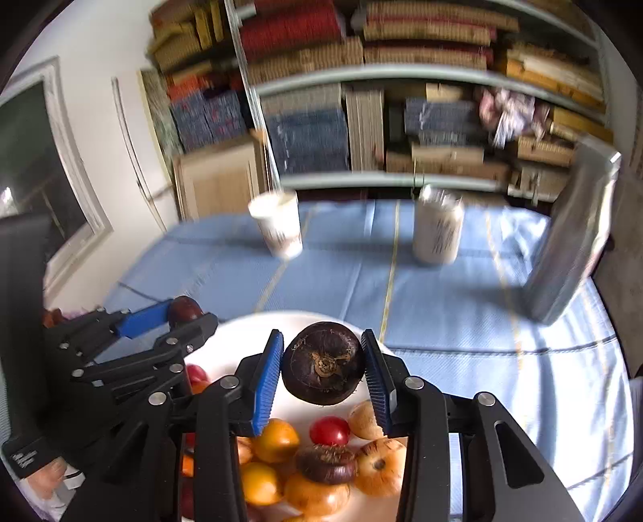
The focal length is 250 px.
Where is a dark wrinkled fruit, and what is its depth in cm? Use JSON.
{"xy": [324, 361], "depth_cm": 10.4}
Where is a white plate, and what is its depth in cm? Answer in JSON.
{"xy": [242, 337], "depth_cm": 24.0}
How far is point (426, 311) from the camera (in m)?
0.258
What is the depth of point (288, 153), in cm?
113.0
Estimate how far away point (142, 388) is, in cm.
8.0
